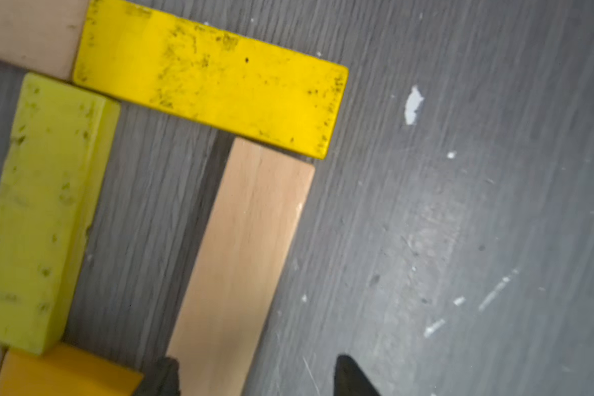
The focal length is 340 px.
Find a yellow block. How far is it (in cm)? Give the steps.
Pixel: (156, 60)
Edge pixels: (81, 37), (337, 114)
Size in pixels = √((337 − 81)² + (114 − 37)²) = 267 px
Real size ≈ 8.8 cm
Depth = focal length × real size ÷ size in pixels = 340 × 8.8 ÷ 267 = 11.2 cm
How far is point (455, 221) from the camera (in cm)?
12.5
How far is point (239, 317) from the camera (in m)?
0.115
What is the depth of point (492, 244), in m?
0.125
